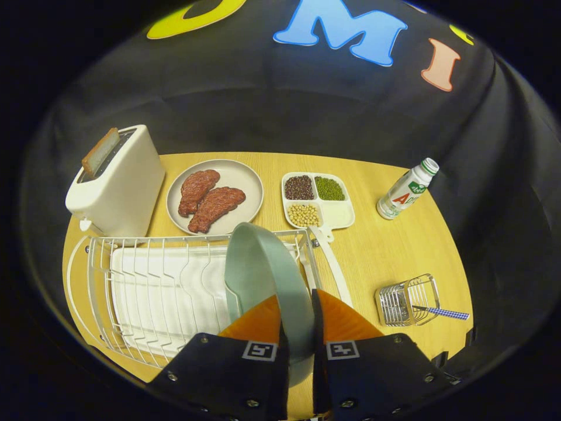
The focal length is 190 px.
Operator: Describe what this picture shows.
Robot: A gripper holds a pale green dish over a wooden table with a white dish rack, a toaster, a plate of meat, a divided dish of beans, a bottle and a small wire basket, with a dark curtain behind.
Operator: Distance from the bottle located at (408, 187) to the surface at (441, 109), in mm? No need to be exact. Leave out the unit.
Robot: 513
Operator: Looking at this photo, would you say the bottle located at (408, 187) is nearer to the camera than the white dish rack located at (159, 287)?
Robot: no
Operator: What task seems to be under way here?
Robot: The gripper seems to be putting a pale green dish into the dish rack or taking it out.
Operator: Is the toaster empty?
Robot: No, there's bread in it.
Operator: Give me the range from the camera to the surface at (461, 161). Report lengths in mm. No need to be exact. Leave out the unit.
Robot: 536
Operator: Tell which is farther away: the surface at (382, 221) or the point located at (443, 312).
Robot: surface at (382, 221)
